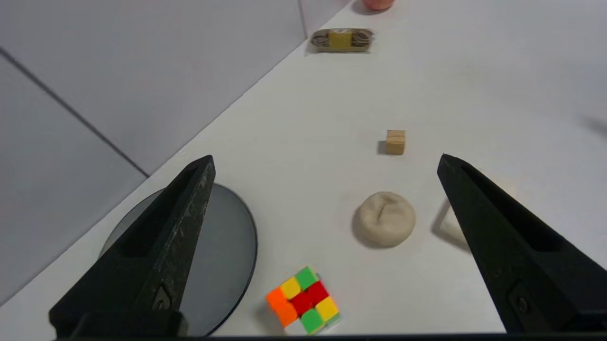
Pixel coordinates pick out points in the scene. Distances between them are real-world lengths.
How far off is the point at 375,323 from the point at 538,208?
0.786 ft

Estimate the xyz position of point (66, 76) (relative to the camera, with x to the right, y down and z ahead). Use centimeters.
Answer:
(-27.5, -10.7, 35.6)

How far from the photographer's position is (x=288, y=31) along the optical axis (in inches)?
22.78

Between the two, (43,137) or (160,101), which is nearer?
(43,137)

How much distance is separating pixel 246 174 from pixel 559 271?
43.1 cm

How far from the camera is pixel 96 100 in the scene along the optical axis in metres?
0.393

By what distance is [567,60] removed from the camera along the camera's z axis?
472 millimetres

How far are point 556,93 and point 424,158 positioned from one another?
0.224 metres

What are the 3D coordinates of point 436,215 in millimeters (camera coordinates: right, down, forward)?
(171, 59, 385)

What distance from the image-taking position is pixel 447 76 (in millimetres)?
502

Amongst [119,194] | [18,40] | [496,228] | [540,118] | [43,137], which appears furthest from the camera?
[119,194]

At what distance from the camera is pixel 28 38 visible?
0.316m

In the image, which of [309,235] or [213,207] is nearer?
[309,235]

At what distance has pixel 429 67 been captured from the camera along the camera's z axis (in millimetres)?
520

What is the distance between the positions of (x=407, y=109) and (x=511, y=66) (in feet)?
0.609

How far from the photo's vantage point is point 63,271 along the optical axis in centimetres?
44.7

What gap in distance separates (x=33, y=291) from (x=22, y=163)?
8.04 inches

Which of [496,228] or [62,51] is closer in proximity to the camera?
[496,228]

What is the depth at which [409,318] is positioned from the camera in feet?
1.085

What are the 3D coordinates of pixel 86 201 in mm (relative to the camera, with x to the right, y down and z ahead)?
(-318, 50, 449)

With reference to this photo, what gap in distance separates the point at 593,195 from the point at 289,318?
0.382m

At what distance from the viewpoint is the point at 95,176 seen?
0.441 m

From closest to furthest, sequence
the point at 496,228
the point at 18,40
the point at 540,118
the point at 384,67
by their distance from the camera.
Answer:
1. the point at 496,228
2. the point at 18,40
3. the point at 540,118
4. the point at 384,67
